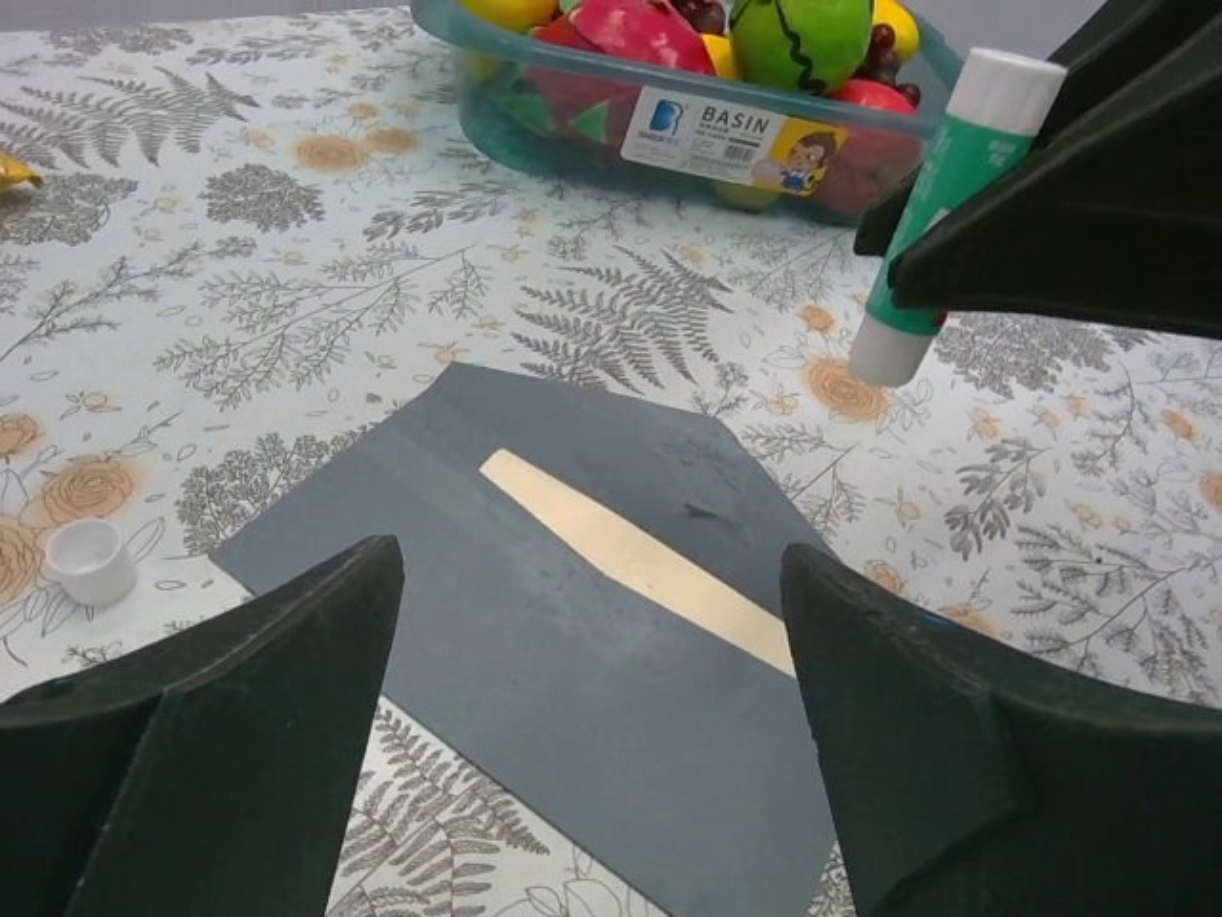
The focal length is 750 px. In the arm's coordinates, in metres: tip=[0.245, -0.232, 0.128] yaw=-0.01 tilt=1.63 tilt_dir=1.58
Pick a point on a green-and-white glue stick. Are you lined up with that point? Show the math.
Green-and-white glue stick: at (1003, 96)
Going straight down, the gripper lands at: (512, 765)
Offset right in the picture ~ 0.067 m
Offset up in the picture ~ 0.068 m
Picture right, in the arm's axes = (cos(yaw), sin(yaw)) = (cos(-0.01), sin(-0.01)) = (1.000, -0.010)
Picture up, in the arm's axes = (-sin(yaw), cos(yaw)) = (0.010, 1.000)
Move = offset right * picture right + offset up * picture up = 0.067 * (1.000, -0.010) + 0.068 * (0.010, 1.000) = (0.068, 0.067) m
Goal = tip + move = (0.245, -0.232) + (0.068, 0.067) = (0.313, -0.165) m
Distance to move = sqrt(0.068**2 + 0.067**2) = 0.095 m
Lined up (within 0.02 m)? 0.095 >= 0.02, so no
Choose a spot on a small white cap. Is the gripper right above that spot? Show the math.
Small white cap: at (90, 562)
Going straight down, the gripper lands at: (512, 765)
Offset right in the picture ~ -0.134 m
Offset up in the picture ~ 0.043 m
Picture right, in the arm's axes = (cos(yaw), sin(yaw)) = (cos(-0.01), sin(-0.01)) = (1.000, -0.010)
Picture up, in the arm's axes = (-sin(yaw), cos(yaw)) = (0.010, 1.000)
Move = offset right * picture right + offset up * picture up = -0.134 * (1.000, -0.010) + 0.043 * (0.010, 1.000) = (-0.134, 0.044) m
Goal = tip + move = (0.245, -0.232) + (-0.134, 0.044) = (0.111, -0.188) m
Distance to move = sqrt((-0.134)**2 + 0.044**2) = 0.141 m
Lined up (within 0.02 m)? 0.141 >= 0.02, so no
